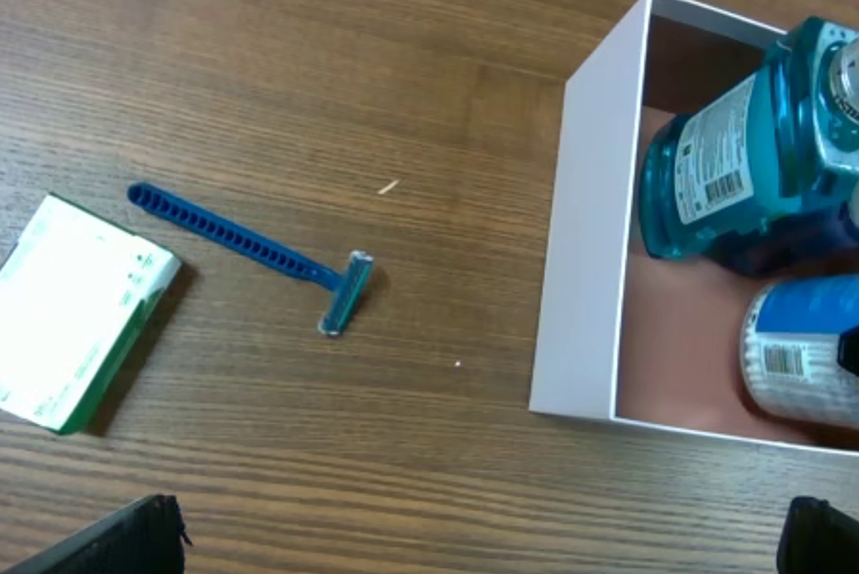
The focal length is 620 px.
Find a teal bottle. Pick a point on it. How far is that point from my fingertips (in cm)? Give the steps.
Where the fingertips would meet: at (476, 527), depth ≈ 9.5 cm
Teal bottle: at (754, 162), depth ≈ 26.1 cm
Forward = object depth - fingertip depth = 26.1 - 9.5 = 16.6 cm
Right of the fingertips ≈ 11.6 cm
Down from the fingertips ≈ -9.5 cm
Straight-line distance = √(forward² + right² + down²) = √(16.6² + 11.6² + (-9.5)²) = 22.4 cm
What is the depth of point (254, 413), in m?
0.29
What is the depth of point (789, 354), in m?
0.31
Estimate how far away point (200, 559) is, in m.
0.28
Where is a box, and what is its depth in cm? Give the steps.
Pixel: (37, 350)
Edge pixels: (3, 408), (110, 226)
Size in the image = √((110 - 3)² + (408 - 226)²) = 211 px
True size ≈ 8.4 cm
Depth = focal length · true size / size in the image = 620 · 8.4 / 211 = 24.7 cm
